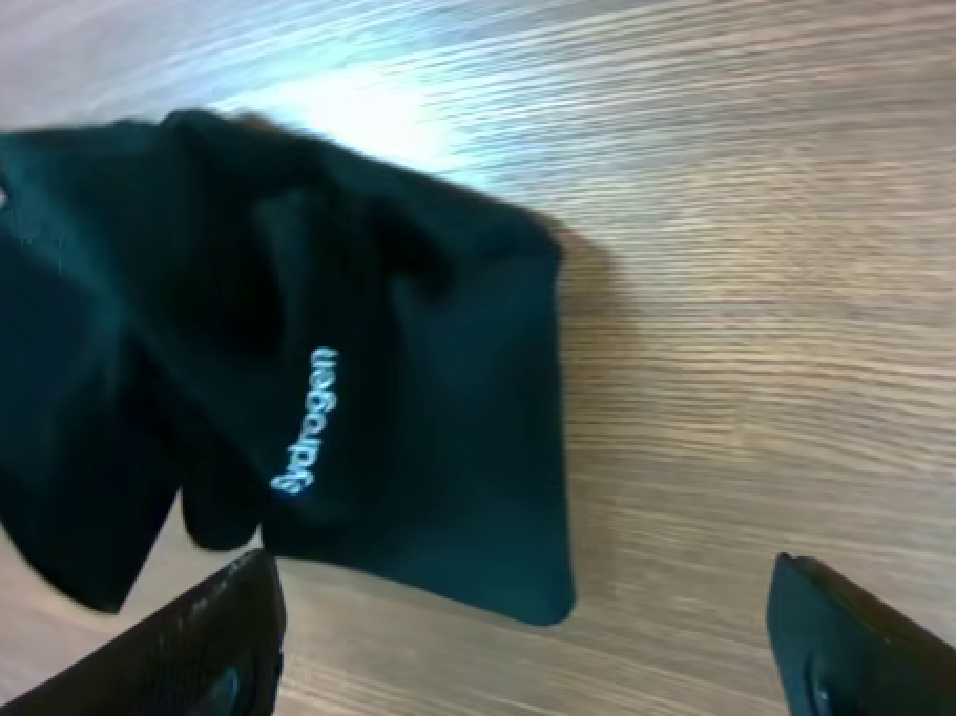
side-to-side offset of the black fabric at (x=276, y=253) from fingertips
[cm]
left 9.5 centimetres
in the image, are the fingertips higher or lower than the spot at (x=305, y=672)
higher
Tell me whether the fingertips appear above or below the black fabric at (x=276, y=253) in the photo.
below
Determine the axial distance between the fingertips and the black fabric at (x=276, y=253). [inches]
6.2 inches
